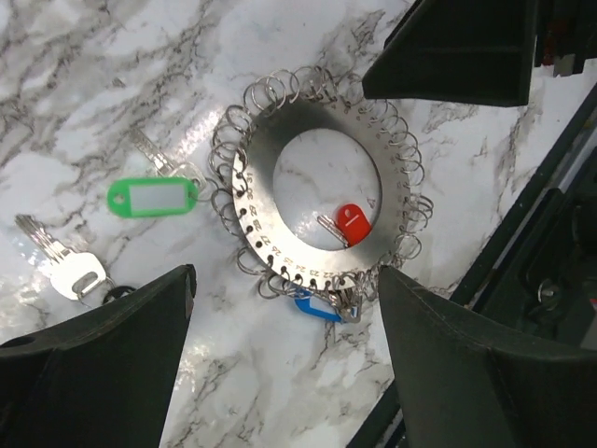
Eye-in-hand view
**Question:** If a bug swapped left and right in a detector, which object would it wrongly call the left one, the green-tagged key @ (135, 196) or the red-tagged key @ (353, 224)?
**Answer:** the red-tagged key

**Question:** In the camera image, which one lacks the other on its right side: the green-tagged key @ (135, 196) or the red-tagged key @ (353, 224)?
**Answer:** the red-tagged key

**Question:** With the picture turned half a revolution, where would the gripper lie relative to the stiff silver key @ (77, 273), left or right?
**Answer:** left

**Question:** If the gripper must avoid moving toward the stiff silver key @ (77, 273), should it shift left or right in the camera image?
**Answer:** right

